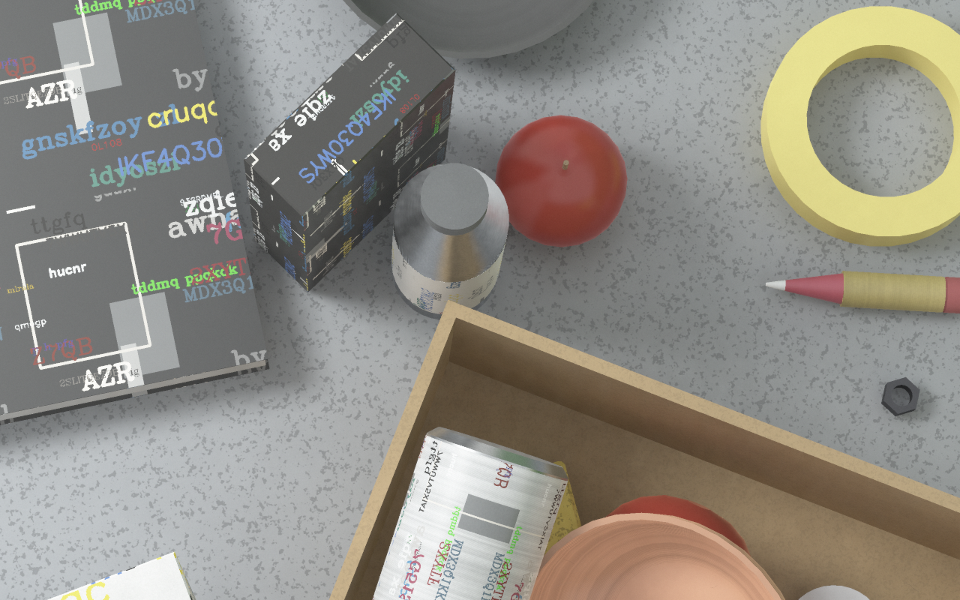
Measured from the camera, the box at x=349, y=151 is 148 centimetres away.
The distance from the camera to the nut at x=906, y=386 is 164 centimetres.
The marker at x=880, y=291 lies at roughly 164 centimetres from the camera.
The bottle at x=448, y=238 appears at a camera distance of 151 centimetres.
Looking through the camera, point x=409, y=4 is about 166 centimetres away.
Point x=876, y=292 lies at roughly 164 centimetres from the camera.
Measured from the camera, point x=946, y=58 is 165 centimetres away.
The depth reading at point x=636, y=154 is 166 centimetres.
